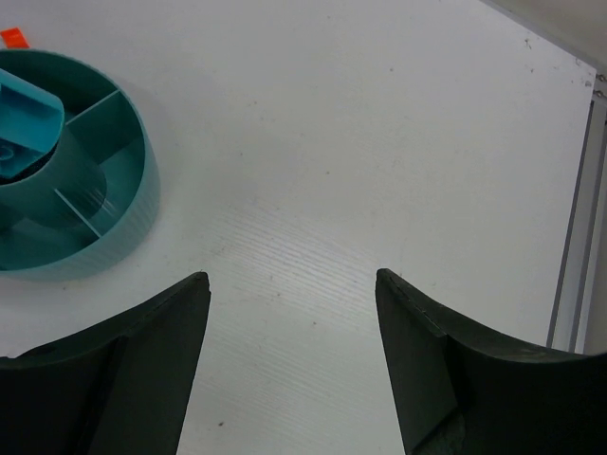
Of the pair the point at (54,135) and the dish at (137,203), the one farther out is the dish at (137,203).
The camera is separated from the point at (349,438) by 32.3 cm.
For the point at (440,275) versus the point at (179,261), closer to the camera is the point at (179,261).
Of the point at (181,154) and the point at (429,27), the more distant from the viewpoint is the point at (429,27).
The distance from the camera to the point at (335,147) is 38.6 cm.
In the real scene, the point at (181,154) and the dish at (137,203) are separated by 11.6 cm, point to point.
